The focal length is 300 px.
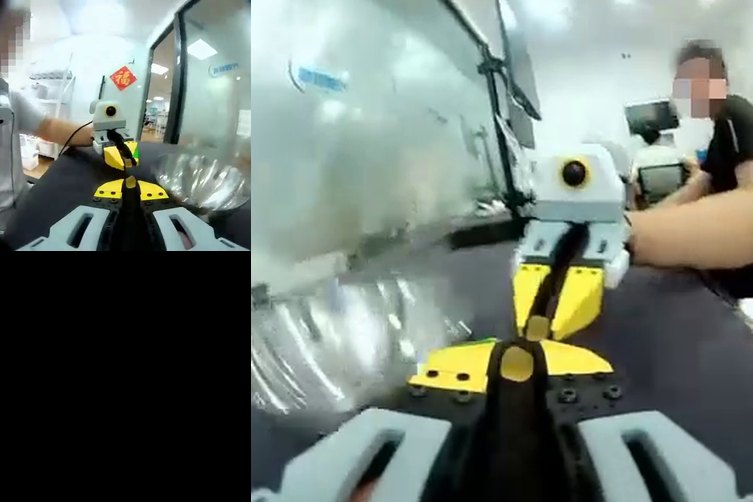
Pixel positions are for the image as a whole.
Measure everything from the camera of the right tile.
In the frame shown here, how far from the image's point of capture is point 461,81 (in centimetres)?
169.1

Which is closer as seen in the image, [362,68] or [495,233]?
[362,68]

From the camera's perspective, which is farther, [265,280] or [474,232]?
[474,232]

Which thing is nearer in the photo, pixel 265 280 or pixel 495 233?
pixel 265 280

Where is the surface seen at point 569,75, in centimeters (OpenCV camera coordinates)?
(79.1, -204.4, 300.3)

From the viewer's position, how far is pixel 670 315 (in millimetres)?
304

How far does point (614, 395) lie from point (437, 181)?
1.340m

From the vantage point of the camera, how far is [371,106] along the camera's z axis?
82.3cm

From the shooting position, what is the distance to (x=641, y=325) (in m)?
0.307

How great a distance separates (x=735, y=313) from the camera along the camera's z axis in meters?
0.251

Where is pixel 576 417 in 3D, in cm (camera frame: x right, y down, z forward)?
(1.8, 4.2, 6.5)

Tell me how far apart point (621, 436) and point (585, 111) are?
141.39 inches

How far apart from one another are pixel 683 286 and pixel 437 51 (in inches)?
63.46

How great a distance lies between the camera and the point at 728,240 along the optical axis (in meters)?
0.277

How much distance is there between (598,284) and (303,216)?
66.2 centimetres

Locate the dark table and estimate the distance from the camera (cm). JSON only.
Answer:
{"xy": [708, 356], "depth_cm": 21.4}

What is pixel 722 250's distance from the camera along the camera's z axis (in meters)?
0.284

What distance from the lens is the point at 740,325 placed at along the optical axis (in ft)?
0.754
